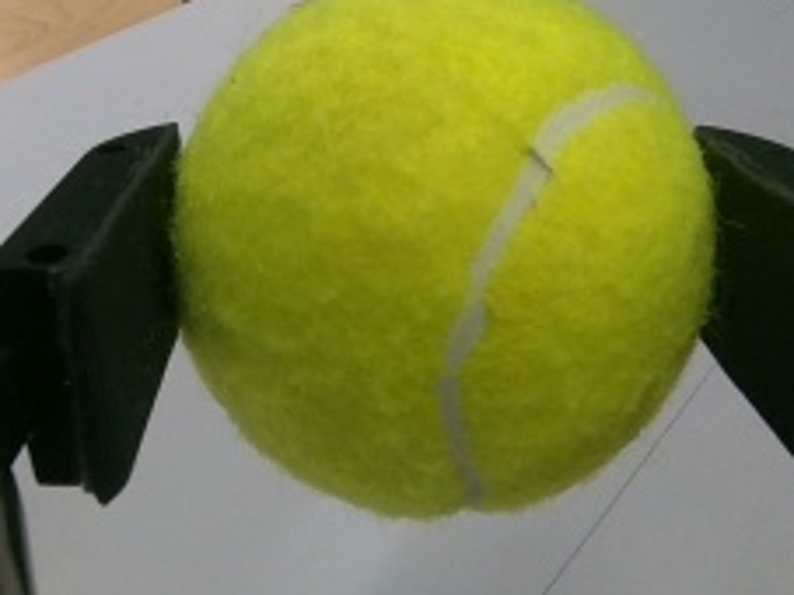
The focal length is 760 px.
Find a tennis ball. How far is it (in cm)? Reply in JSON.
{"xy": [442, 211], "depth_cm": 6.3}
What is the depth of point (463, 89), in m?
0.07
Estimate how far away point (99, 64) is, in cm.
35.3
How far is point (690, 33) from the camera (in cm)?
42.5
